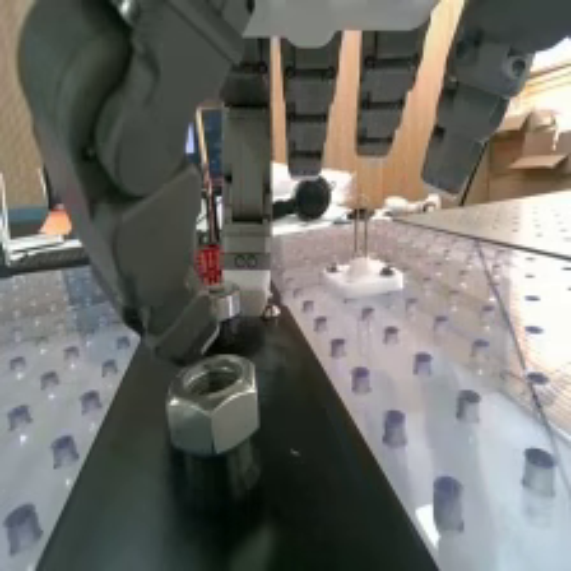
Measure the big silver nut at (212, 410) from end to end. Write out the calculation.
True size ≈ 1.9 cm
Endpoints: (208, 361), (216, 455)
Size in the image = √((216 − 208)² + (455 − 361)²) = 94 px
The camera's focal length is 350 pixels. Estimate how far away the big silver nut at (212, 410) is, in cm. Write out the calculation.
Distance = focal length × true size / size in the image = 350 × 1.9 / 94 = 7.1 cm
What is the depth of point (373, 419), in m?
0.10
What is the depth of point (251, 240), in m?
0.16
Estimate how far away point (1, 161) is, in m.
2.28
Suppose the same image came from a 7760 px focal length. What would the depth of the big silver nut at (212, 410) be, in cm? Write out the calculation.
Distance = focal length × true size / size in the image = 7760 × 1.9 / 94 = 156.9 cm
